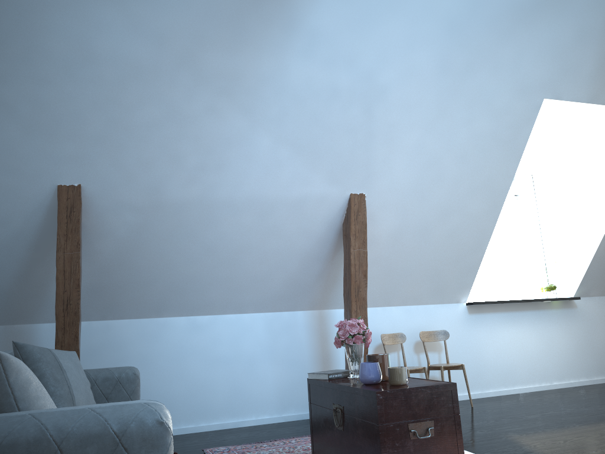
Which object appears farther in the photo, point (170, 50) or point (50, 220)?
point (50, 220)

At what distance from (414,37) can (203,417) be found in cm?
345

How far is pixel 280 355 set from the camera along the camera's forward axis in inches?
185

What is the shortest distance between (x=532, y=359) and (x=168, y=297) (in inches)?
152

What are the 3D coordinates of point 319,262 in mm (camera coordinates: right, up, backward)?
(154, -311, -4632)

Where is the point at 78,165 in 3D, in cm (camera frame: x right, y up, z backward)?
(-154, 43, -361)

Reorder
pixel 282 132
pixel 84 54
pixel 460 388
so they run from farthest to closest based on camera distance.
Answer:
pixel 460 388
pixel 282 132
pixel 84 54

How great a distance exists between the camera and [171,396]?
4.33 metres

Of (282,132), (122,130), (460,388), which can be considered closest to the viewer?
(122,130)

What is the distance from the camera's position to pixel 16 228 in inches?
146

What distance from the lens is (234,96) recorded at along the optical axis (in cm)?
369

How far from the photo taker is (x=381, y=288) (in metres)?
5.00

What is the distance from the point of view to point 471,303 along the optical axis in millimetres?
5357

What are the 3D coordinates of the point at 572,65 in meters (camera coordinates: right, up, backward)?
(2.26, 1.35, -4.39)

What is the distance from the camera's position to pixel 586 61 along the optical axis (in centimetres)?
441

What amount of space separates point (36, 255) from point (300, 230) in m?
2.02

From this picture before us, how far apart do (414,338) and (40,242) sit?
3446 millimetres

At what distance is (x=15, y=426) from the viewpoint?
4.08 feet

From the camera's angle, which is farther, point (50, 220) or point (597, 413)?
point (597, 413)

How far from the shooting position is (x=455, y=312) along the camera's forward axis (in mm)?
5384

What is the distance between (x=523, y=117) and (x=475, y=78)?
0.65m

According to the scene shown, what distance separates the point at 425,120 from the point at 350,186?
0.80m
